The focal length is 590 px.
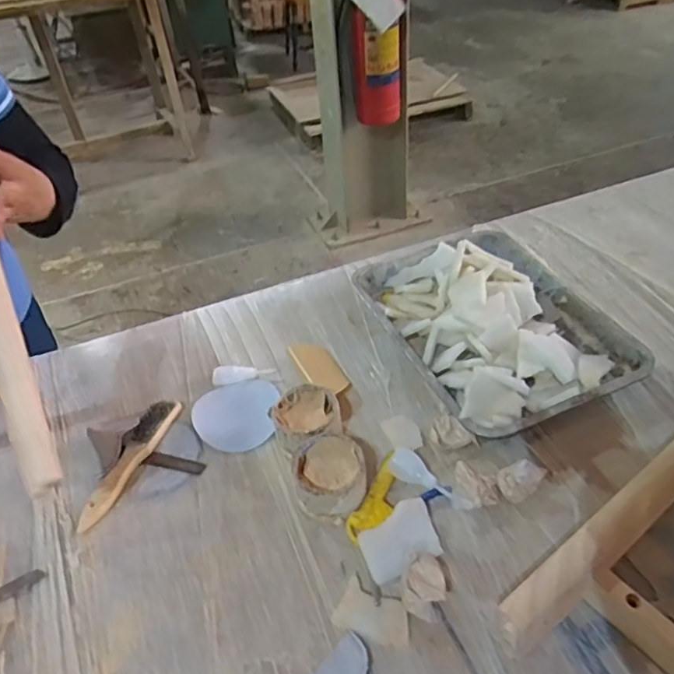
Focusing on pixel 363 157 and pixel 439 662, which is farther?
pixel 363 157

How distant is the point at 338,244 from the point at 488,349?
1.60 meters

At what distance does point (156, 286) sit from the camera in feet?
7.31

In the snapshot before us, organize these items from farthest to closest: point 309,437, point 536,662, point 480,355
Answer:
1. point 480,355
2. point 309,437
3. point 536,662

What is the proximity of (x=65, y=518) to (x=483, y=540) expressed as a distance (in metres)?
0.47

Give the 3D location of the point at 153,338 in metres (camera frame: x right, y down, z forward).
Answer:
(-0.280, 0.004, 0.916)

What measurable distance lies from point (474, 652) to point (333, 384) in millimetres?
377

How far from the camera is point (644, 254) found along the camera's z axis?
39.05 inches

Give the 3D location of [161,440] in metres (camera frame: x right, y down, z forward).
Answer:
(-0.217, 0.128, 0.736)

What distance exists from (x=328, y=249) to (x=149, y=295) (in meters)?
0.69

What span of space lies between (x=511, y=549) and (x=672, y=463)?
20.7cm

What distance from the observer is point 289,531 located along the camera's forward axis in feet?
2.15

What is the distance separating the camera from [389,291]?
94.2 cm

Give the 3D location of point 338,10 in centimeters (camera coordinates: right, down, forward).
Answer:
(0.8, -100.3, 184.5)

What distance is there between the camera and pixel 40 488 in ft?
1.77

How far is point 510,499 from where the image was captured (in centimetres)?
65.5

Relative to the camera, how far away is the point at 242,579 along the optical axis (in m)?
0.62

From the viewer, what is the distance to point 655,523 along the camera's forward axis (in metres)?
0.63

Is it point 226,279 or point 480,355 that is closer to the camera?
point 480,355

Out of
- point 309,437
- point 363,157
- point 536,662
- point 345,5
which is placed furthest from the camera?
point 363,157

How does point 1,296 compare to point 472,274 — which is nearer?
point 1,296

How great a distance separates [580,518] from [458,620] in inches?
7.30

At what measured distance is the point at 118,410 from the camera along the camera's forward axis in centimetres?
80.5
